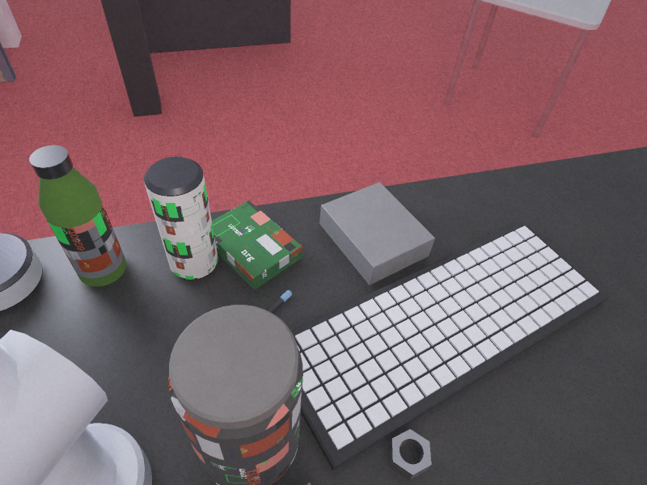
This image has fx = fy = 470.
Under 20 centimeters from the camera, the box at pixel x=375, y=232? no
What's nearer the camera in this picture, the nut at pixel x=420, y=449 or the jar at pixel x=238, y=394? jar
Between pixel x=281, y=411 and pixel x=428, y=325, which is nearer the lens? pixel x=281, y=411
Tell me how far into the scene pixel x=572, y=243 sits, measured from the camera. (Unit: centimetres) 58.6
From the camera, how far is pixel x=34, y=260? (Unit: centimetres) 48.8
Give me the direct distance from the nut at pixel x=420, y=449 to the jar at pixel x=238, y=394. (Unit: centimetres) 20.1
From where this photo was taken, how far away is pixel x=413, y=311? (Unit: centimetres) 48.5
